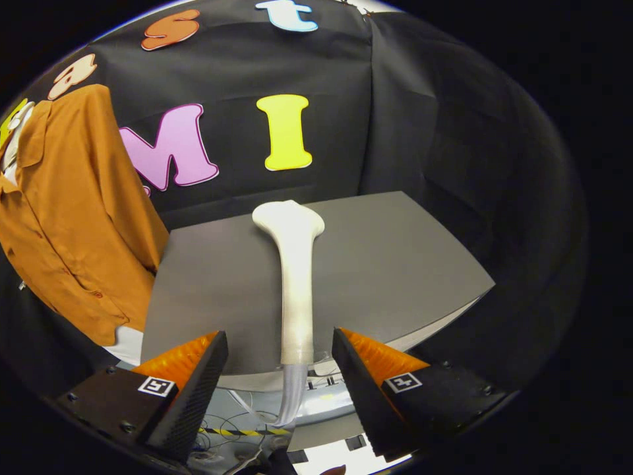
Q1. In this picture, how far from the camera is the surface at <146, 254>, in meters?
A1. Roughly 0.269 meters from the viewpoint.

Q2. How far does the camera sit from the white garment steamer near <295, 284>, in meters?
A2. About 0.232 meters from the camera.

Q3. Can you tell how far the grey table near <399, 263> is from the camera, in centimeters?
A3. I'd estimate 29.9 centimeters.

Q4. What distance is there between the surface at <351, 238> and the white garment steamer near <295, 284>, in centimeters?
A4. About 15.0 centimeters.

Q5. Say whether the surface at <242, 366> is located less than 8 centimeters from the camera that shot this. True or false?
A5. False

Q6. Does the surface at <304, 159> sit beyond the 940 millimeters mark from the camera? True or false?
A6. False

